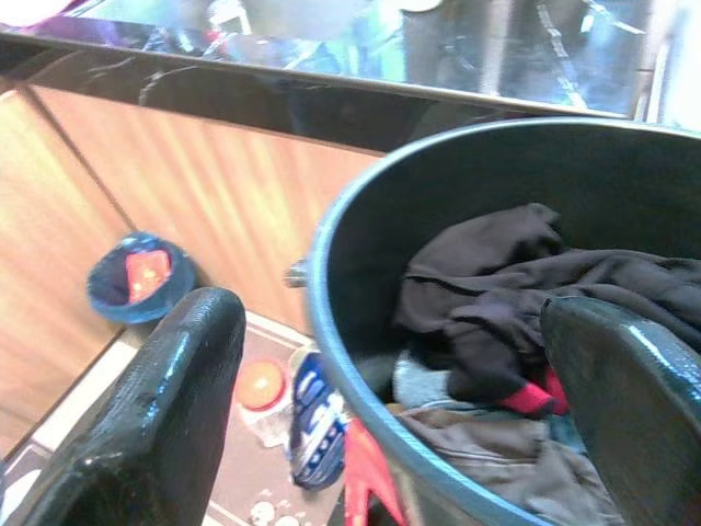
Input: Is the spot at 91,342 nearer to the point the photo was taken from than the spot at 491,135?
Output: no
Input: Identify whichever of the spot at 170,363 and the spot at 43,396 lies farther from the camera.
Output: the spot at 43,396
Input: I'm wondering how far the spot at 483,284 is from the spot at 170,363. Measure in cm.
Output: ~30.6 cm
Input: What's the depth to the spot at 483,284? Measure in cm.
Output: ~34.6 cm
